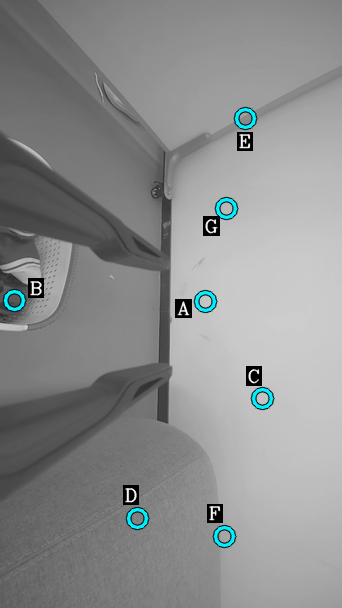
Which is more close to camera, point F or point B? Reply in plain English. The closer one is point B.
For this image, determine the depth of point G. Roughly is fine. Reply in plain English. 788 mm or so.
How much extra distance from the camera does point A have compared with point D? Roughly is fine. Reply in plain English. Around 509 mm, I think.
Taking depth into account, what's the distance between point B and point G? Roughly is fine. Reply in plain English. Best guess: 672 mm.
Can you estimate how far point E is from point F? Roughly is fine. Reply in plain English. I get 1248 mm.
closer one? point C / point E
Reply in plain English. Pretty sure it's point C.
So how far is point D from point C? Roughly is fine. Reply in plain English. Just about 438 mm.
